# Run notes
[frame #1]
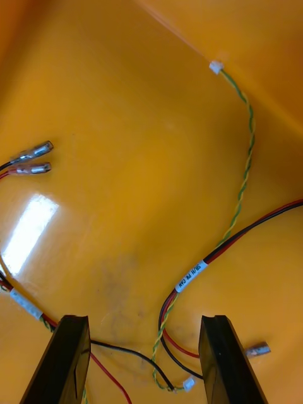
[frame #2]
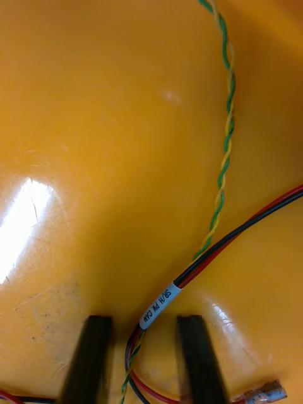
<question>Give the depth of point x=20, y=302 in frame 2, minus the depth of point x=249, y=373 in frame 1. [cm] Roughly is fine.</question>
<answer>2 cm</answer>
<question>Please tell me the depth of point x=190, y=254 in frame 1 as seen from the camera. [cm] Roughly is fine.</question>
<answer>14 cm</answer>
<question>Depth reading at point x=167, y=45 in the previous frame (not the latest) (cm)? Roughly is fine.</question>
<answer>12 cm</answer>
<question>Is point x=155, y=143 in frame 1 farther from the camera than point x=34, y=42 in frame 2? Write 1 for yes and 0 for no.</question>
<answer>1</answer>
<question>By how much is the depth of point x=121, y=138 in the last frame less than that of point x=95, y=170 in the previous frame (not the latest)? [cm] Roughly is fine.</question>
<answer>5 cm</answer>
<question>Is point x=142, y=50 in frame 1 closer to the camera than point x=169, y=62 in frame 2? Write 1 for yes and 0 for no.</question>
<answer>0</answer>
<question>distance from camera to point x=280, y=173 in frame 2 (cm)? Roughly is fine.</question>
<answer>8 cm</answer>
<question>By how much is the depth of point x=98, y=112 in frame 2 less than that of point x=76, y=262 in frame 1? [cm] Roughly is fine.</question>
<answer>7 cm</answer>
